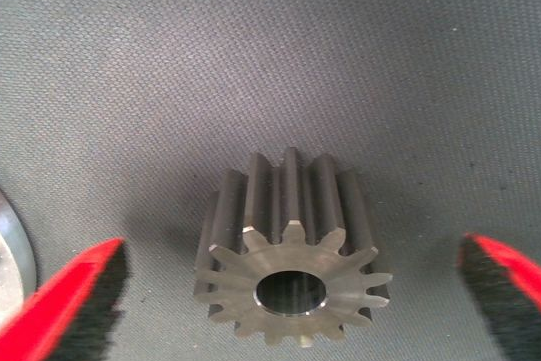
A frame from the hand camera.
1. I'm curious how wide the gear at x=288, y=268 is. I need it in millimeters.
39mm.
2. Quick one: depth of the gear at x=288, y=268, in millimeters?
78mm.
